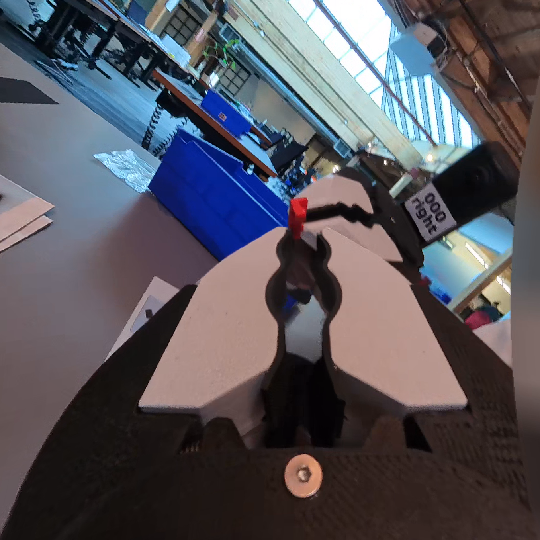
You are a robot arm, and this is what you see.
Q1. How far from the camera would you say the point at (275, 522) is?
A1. Looks like 4.7 cm.

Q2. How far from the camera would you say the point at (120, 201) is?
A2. Looks like 41.3 cm.

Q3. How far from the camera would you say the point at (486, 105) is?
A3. Looks like 389.6 cm.

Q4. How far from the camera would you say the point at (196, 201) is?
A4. Looks like 46.2 cm.

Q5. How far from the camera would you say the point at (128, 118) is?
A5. Looks like 360.1 cm.

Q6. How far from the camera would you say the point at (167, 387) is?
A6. Looks like 7.1 cm.

